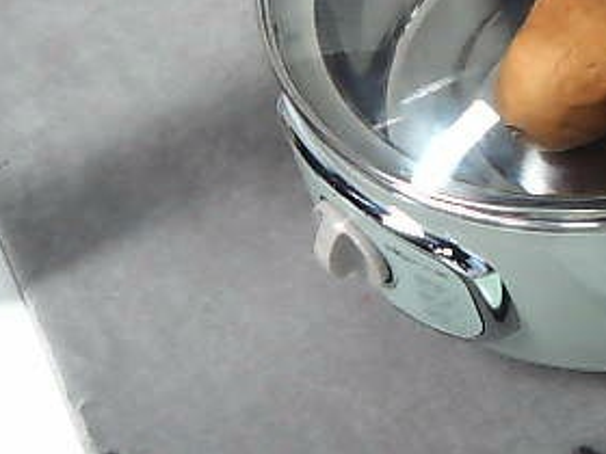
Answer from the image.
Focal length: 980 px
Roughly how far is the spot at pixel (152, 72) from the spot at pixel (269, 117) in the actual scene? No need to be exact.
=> 8 cm
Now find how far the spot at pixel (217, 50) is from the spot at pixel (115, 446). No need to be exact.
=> 22 cm
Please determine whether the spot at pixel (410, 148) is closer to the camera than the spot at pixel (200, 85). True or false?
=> true
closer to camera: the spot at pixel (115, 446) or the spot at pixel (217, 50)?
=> the spot at pixel (115, 446)
